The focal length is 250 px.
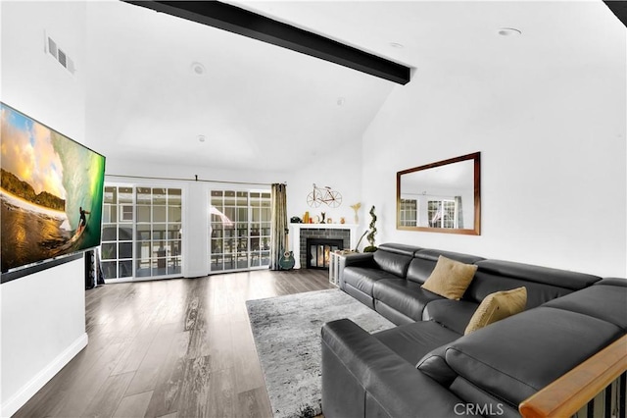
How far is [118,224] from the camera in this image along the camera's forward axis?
15.2 feet

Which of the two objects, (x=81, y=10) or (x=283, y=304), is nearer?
(x=81, y=10)

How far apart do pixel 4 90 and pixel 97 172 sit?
97cm

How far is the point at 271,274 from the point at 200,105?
3.32 metres

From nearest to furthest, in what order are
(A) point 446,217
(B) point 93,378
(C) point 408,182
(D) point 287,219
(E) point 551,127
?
(B) point 93,378, (E) point 551,127, (A) point 446,217, (C) point 408,182, (D) point 287,219

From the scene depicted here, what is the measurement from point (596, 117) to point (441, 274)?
6.04 ft

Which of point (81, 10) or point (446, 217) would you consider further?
point (446, 217)

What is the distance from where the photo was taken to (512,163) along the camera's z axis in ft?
8.66

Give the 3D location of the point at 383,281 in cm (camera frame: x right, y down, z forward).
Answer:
(86, 88, 306)

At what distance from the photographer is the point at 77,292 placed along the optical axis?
2297 mm

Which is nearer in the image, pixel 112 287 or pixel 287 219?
pixel 112 287

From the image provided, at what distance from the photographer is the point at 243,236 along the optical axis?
18.3ft

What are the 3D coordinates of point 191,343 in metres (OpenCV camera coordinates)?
(-1.17, 1.30, 2.41)

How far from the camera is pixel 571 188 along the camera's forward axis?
7.27 feet

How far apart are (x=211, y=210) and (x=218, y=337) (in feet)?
10.4

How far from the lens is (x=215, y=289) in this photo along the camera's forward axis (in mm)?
4117

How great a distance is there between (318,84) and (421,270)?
9.40 ft

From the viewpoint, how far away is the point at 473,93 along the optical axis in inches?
119

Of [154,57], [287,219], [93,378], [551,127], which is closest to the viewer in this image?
[93,378]

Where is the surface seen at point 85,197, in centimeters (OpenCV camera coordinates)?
(-200, -10, 220)

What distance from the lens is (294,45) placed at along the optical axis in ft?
9.12

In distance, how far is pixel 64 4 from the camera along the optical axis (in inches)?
79.9

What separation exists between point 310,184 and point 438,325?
416cm
